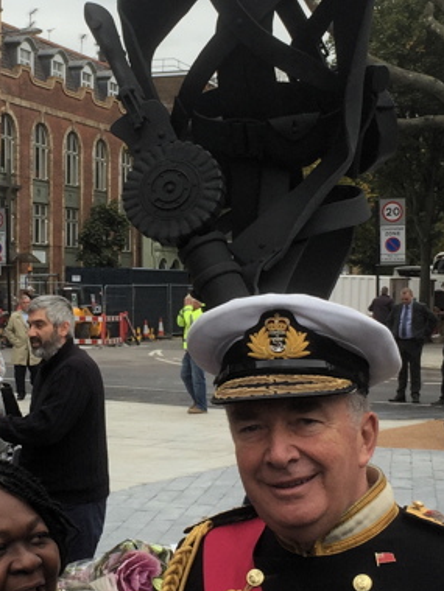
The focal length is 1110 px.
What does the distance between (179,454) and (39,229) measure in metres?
42.9

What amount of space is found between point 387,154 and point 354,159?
0.22 meters

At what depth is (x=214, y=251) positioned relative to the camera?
4098 millimetres

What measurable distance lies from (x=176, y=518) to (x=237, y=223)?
16.0ft

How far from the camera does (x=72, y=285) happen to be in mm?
36408

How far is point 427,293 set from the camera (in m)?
32.1

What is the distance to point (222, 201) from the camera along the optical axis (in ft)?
13.5

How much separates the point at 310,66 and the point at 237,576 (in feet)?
8.06

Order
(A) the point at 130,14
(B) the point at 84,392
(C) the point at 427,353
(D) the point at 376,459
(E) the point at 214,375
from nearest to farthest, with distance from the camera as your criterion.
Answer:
(E) the point at 214,375, (A) the point at 130,14, (B) the point at 84,392, (D) the point at 376,459, (C) the point at 427,353

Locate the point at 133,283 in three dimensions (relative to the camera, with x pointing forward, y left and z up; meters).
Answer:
(37.18, 2.98, 0.40)

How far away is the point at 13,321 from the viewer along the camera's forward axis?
18061 mm

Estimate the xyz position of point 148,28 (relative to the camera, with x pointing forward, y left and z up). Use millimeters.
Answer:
(4548, 304, 1107)

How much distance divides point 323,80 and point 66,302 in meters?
2.22

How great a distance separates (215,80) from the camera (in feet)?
15.9

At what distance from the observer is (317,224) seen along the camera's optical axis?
4.21 metres

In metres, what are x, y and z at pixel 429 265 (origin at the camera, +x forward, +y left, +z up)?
(32.26, -6.04, 0.89)

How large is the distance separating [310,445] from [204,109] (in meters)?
2.64

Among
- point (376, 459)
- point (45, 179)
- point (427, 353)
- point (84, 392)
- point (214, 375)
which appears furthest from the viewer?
point (45, 179)

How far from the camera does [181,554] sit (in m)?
2.37

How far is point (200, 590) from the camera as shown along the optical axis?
7.53 feet

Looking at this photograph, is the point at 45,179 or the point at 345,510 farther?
the point at 45,179

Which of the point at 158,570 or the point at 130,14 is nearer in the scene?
the point at 158,570

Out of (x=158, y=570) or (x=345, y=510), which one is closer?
(x=345, y=510)
